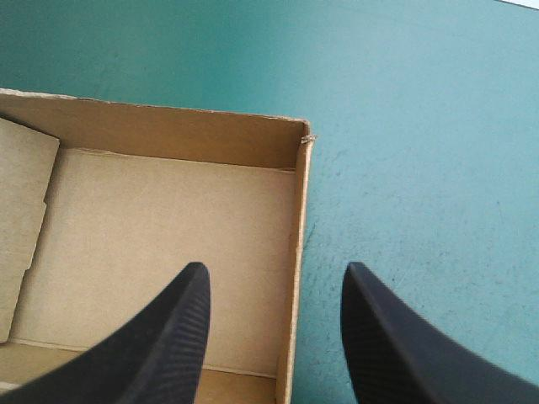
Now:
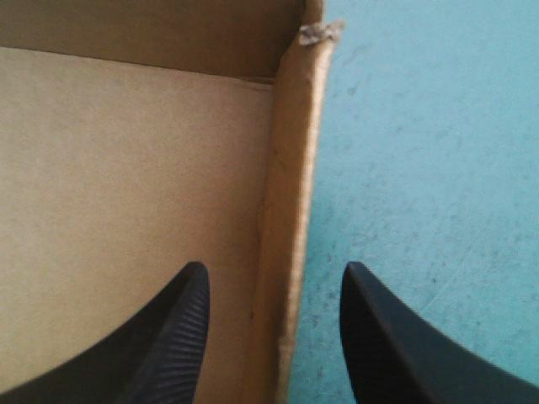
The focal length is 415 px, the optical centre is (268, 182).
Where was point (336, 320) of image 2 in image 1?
[336, 303]
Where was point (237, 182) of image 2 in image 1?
[277, 223]
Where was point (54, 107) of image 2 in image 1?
[181, 186]
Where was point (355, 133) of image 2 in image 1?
[341, 196]
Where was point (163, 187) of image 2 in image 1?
[236, 226]
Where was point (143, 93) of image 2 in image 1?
[227, 178]
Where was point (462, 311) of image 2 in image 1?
[412, 298]
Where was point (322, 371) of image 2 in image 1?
[329, 335]
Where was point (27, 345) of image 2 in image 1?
hidden
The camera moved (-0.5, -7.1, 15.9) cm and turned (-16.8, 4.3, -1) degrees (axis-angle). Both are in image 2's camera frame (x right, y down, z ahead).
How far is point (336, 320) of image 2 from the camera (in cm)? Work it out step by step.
In image 1: (336, 303)
Lens distortion: small
Corrected for the turn = (336, 303) rotated by (16.8, -4.3, 1) degrees = (301, 178)
Shift in y = 178 - 320 = -142 px
Pixels from centre = 178 - 182 = -4 px
Depth = (focal length * move down - pixels from centre * move ahead) / shift = (415 * (-7.1) - (-4) * 15.9) / (-142) = (-2946.5 - (-63.6)) / (-142) = -2882.9 / (-142) = 20.3 cm
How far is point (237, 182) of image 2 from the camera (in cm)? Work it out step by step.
In image 1: (277, 223)
Lens distortion: small
Corrected for the turn = (277, 223) rotated by (16.8, -4.3, 1) degrees = (246, 100)
Shift in y = 100 - 182 = -82 px
Pixels from centre = 100 - 182 = -82 px
Depth = (focal length * move down - pixels from centre * move ahead) / shift = (415 * (-7.1) - (-82) * 15.9) / (-82) = (-2946.5 - (-1303.8)) / (-82) = -1642.7 / (-82) = 20.0 cm
